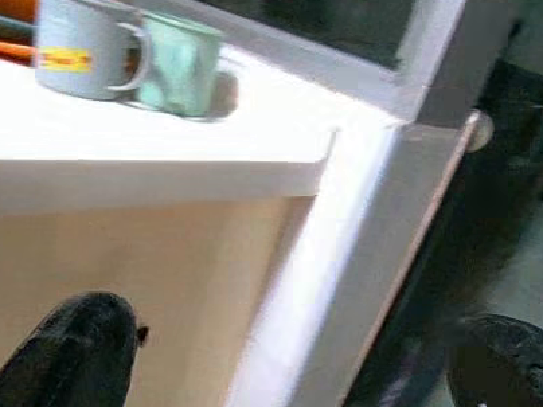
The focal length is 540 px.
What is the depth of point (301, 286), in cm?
53.8
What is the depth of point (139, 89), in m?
0.480
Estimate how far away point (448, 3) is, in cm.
43.5
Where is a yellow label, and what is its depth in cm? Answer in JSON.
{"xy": [59, 59], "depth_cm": 43.8}
